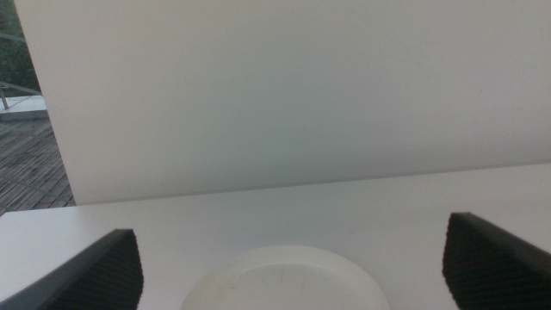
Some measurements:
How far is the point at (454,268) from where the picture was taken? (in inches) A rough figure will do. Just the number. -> 5
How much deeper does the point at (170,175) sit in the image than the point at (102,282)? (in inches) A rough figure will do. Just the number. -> 22
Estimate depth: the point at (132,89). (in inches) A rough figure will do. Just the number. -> 23
